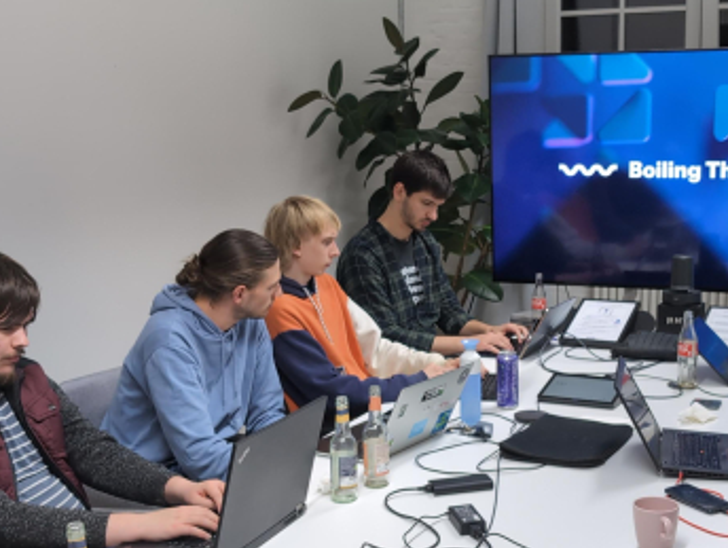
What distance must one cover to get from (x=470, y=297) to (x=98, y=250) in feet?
7.57

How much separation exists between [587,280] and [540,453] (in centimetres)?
199

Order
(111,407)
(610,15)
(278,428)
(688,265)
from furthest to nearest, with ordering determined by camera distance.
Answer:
(610,15) > (688,265) > (111,407) > (278,428)

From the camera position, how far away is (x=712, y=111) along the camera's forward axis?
415 centimetres

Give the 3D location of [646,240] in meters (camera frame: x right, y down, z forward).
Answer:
(1.17, -0.14, 4.35)

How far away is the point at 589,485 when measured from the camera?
243cm

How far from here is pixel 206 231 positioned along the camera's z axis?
4.60 meters

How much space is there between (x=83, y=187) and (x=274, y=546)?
7.16 feet

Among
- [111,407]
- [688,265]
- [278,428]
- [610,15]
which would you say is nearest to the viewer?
[278,428]

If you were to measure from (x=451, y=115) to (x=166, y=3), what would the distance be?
2.09 metres

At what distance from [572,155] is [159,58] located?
1691 millimetres

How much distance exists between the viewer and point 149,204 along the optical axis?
4284 mm

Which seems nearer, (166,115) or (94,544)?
(94,544)

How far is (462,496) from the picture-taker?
94.0 inches

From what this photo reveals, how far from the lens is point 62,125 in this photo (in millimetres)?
3876

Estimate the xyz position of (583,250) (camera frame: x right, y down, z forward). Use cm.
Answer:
(93, -10, 447)

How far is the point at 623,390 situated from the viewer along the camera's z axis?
2.51m

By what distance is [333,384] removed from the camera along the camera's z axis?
3.23 m

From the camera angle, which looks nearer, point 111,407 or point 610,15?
point 111,407

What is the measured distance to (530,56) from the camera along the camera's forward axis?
439 centimetres

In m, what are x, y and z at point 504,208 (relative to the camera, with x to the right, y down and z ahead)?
(0.61, -0.28, 4.57)

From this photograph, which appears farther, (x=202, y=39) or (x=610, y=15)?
(x=610, y=15)

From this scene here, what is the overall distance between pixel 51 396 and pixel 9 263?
14.3 inches
